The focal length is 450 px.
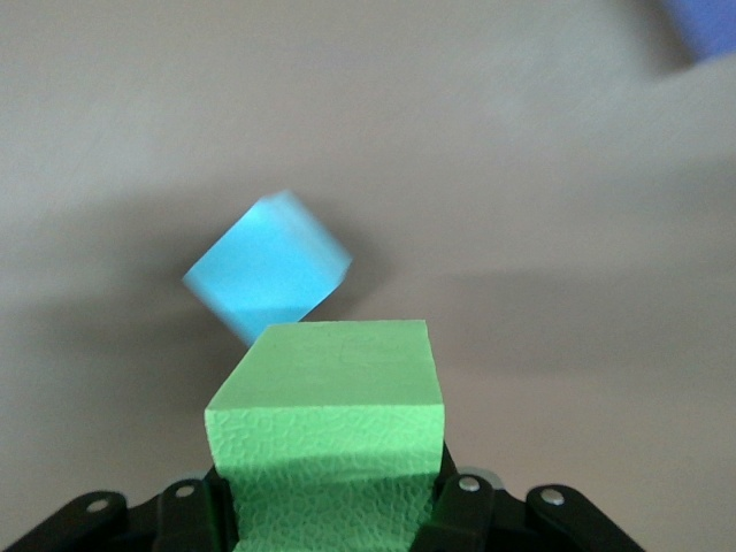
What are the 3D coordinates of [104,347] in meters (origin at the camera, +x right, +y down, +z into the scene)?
(-0.193, 0.051, 0.319)

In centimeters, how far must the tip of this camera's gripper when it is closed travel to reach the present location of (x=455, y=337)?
15.4

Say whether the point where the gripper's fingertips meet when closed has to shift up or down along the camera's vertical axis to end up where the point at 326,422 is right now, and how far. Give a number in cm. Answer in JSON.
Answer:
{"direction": "up", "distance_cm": 2.4}

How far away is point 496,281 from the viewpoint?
0.29 m

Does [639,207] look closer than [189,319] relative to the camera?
Yes

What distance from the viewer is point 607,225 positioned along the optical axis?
10.85 inches

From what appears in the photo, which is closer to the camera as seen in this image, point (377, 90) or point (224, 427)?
point (224, 427)

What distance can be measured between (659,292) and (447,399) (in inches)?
6.09

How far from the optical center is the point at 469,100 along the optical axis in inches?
10.35

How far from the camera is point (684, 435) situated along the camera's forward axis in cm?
30.8

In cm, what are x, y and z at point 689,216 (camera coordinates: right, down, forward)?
(19.6, -3.8, 27.1)

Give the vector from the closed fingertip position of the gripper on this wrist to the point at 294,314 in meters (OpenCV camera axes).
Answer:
(-0.029, -0.040, 0.072)

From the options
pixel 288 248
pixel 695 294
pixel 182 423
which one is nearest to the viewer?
pixel 288 248

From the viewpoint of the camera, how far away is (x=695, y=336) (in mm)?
290

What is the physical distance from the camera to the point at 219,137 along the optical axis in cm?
27.7

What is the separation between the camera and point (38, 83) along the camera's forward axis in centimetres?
27.6

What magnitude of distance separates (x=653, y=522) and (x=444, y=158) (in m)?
0.31

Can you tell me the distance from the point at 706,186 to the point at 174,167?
330mm

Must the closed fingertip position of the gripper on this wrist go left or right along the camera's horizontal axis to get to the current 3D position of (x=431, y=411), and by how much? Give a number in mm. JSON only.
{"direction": "right", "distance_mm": 26}

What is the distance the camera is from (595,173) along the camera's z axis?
26.9 cm

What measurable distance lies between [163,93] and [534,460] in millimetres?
351

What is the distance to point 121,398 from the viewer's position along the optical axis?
32.9 cm

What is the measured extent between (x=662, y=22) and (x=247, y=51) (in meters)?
0.24

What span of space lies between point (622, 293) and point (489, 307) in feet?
0.28

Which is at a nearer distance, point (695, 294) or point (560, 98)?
point (560, 98)

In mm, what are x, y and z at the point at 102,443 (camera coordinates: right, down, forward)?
(-206, 128, 339)

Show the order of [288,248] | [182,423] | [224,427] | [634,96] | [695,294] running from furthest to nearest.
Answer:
1. [182,423]
2. [695,294]
3. [634,96]
4. [288,248]
5. [224,427]
